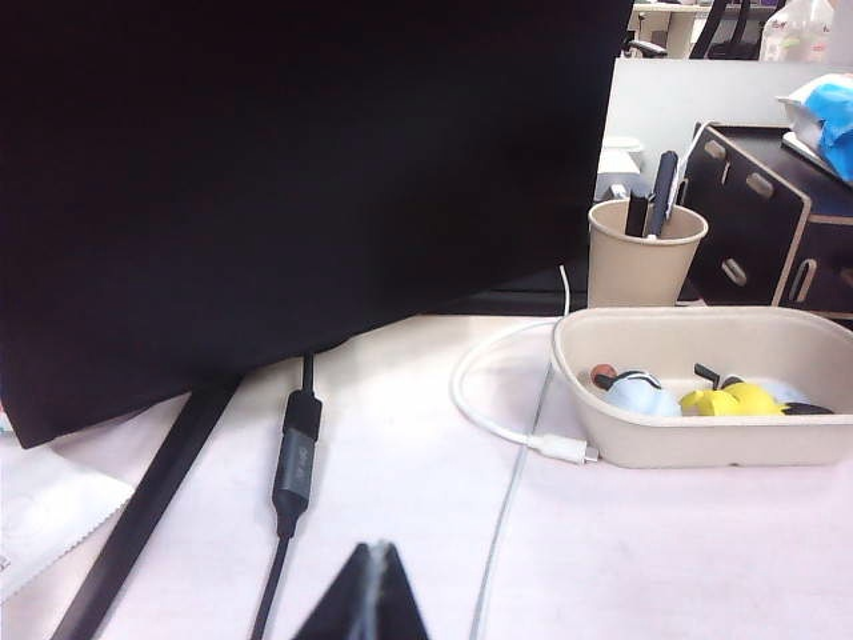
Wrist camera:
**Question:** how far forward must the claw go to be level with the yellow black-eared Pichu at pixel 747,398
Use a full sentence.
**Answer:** The remaining forward travel before the fingers are even with the yellow black-eared Pichu at pixel 747,398 is 21.8 cm.

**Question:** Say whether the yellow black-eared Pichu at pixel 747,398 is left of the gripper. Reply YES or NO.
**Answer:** NO

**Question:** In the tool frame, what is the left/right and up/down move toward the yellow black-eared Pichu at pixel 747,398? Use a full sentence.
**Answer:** Aligning the claw with the yellow black-eared Pichu at pixel 747,398 in the gripper's own frame takes 18.2 cm to the right and 12.6 cm down.

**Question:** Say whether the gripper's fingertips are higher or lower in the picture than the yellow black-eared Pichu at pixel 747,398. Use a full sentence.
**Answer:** The gripper's fingertips are lower in the picture.

